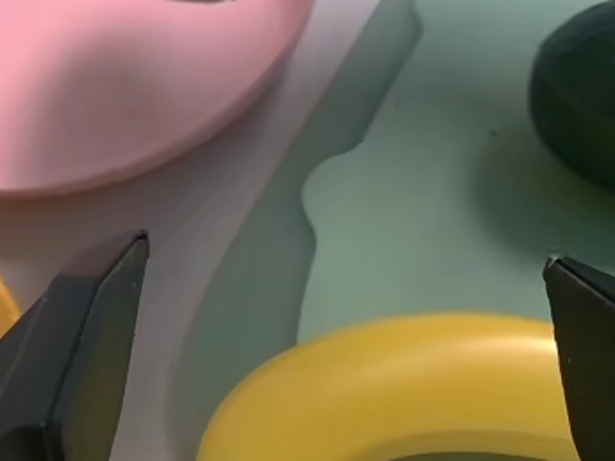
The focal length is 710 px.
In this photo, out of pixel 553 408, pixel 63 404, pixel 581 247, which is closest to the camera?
pixel 63 404

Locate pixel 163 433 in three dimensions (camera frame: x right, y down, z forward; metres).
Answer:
(-0.044, 0.061, 0.211)

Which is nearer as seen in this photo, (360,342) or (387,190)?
(360,342)

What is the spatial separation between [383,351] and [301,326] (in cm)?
5.1

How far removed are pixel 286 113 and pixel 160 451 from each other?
0.131 m

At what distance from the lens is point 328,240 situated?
238mm

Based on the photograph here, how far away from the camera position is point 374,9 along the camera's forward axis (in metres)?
0.290

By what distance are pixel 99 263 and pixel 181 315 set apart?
12.5 cm

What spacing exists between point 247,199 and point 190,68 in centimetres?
6.5

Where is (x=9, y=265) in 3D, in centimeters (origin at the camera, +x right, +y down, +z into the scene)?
(-10.6, 1.2, 24.6)

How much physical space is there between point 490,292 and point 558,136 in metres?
0.052

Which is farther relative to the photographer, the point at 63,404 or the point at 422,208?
the point at 422,208

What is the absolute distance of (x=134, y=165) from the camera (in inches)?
9.31

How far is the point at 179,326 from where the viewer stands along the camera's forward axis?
0.750ft

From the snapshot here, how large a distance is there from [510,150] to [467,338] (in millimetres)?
95

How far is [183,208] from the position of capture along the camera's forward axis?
0.251 m

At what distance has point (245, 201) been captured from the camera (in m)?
0.250

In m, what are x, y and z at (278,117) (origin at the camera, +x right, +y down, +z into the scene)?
(-0.011, -0.043, 0.267)

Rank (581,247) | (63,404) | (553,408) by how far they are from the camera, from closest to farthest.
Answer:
(63,404) → (553,408) → (581,247)

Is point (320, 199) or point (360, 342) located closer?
point (360, 342)

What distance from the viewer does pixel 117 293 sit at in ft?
0.349

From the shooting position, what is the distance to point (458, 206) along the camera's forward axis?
23.9cm

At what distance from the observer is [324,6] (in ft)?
0.966
